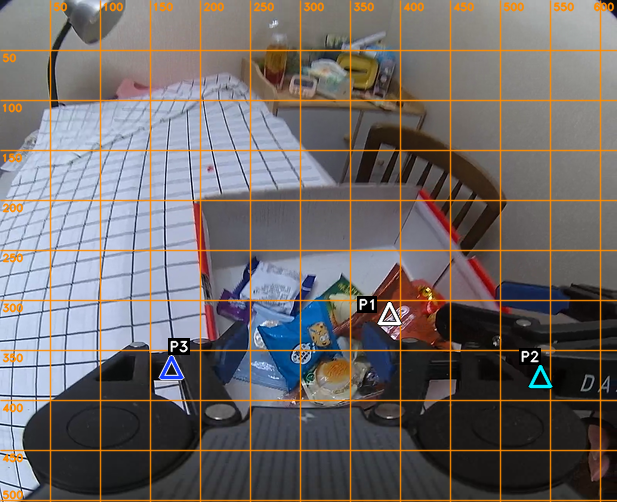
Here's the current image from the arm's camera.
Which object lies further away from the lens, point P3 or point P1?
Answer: Point P1
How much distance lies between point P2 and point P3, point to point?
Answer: 127 millimetres
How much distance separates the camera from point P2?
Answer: 67 millimetres
